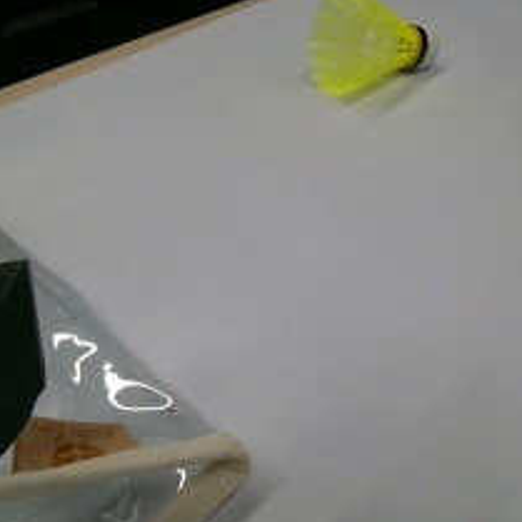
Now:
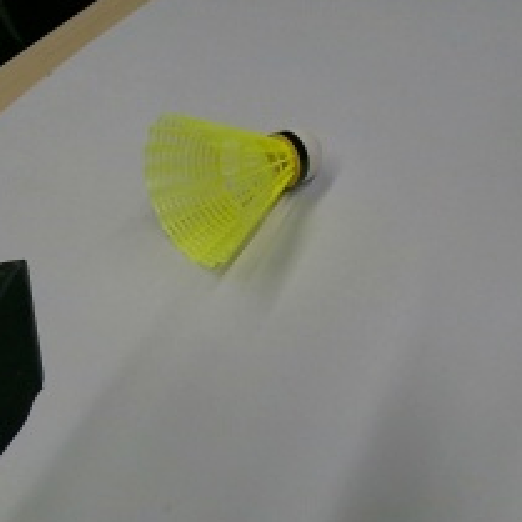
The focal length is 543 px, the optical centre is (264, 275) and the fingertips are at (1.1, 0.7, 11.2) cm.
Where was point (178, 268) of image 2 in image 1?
[315, 103]
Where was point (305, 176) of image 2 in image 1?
[421, 62]
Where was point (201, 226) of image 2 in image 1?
[338, 79]
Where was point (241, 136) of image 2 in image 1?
[386, 16]
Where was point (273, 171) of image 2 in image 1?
[400, 50]
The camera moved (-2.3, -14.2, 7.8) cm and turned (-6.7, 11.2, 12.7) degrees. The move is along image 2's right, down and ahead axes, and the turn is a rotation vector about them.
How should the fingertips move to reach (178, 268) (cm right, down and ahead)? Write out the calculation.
Same point in image 1: (315, 103)
Lens distortion: small
Without the rotation = (315, 103) rotated by (6.7, -11.2, -12.7) degrees = (161, 33)
Shift in y = 33 - 268 = -235 px
Pixels from centre = 33 - 275 = -242 px
Depth = (focal length · move down - pixels from centre · move ahead) / shift = (543 · (-14.2) - (-242) · 7.8) / (-235) = (-7710.6 - (-1887.6)) / (-235) = -5823 / (-235) = 24.8 cm
Right of the camera = (x - centre x) · depth / focal length = (178 - 264) · 24.8 / 543 = -3.9 cm
Down from the camera = (y - centre y) · depth / focal length = (268 - 275) · 24.8 / 543 = -0.3 cm
Offset = (right, down, depth) - fingertips = (-3.9, -0.3, 24.8) - (1.1, 0.7, 11.2) = (-5.0, -1.0, 13.6) cm
Would closing now pinch that exact spot? no
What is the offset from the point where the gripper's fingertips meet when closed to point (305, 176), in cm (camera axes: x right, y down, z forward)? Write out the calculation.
Same point in image 1: (421, 62)
Lens distortion: small
Without the rotation = (421, 62) rotated by (6.7, -11.2, -12.7) degrees = (259, -26)
Shift in y = -26 - 176 = -202 px
Pixels from centre = -26 - 275 = -301 px
Depth = (focal length · move down - pixels from centre · move ahead) / shift = (543 · (-14.2) - (-301) · 7.8) / (-202) = (-7710.6 - (-2347.8)) / (-202) = -5362.8 / (-202) = 26.5 cm
Right of the camera = (x - centre x) · depth / focal length = (305 - 264) · 26.5 / 543 = 2.0 cm
Down from the camera = (y - centre y) · depth / focal length = (176 - 275) · 26.5 / 543 = -4.8 cm
Offset = (right, down, depth) - fingertips = (2.0, -4.8, 26.5) - (1.1, 0.7, 11.2) = (0.9, -5.5, 15.3) cm
Would closing now pinch that exact spot? no
